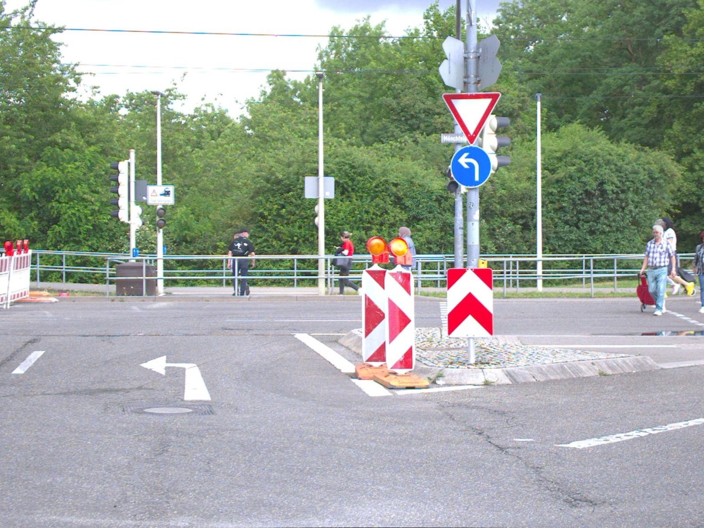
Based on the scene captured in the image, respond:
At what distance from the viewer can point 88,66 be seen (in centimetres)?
5252

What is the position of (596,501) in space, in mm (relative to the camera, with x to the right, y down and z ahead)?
(1473, 1422, 9070)

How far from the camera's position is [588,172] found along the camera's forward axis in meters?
52.7

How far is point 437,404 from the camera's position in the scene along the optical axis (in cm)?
1433

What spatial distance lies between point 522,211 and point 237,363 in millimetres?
34011

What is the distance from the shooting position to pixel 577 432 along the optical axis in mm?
12347

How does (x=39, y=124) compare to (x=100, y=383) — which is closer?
(x=100, y=383)

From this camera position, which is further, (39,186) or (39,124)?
(39,124)

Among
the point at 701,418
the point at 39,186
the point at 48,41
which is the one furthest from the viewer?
the point at 48,41

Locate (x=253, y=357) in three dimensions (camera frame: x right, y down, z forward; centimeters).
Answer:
(-126, 118, 1933)

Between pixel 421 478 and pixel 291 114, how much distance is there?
65053 millimetres

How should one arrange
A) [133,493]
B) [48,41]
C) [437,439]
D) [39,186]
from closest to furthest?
[133,493], [437,439], [39,186], [48,41]

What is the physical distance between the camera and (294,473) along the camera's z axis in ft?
33.1

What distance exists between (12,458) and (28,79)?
41945 millimetres

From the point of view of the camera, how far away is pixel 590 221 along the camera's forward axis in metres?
52.9

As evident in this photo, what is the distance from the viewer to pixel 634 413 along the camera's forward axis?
13698 mm

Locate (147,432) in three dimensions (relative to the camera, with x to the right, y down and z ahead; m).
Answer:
(-1.63, 1.33, 12.05)

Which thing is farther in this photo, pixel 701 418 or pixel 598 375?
pixel 598 375

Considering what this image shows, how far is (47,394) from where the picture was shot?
1494 centimetres

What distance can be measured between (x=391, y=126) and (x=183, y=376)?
55.6m

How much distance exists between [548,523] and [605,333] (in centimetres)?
1531

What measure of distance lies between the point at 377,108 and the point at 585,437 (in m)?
61.1

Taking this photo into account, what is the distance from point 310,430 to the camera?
1228cm
